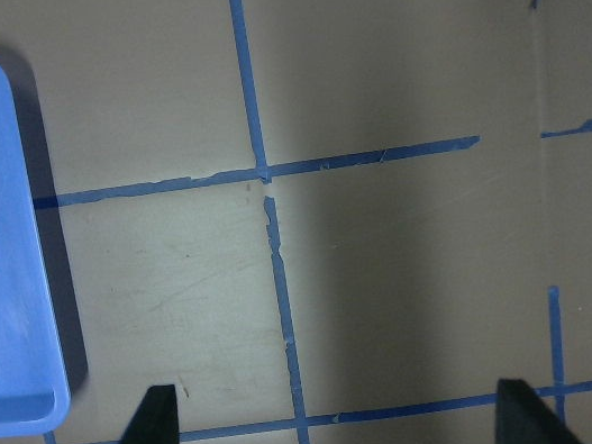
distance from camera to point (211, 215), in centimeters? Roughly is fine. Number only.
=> 45
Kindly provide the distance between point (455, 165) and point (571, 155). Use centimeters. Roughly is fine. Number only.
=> 10
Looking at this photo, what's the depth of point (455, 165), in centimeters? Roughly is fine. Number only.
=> 44
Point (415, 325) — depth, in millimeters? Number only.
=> 473
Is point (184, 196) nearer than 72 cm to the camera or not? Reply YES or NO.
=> YES
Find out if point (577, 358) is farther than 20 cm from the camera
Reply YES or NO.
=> YES
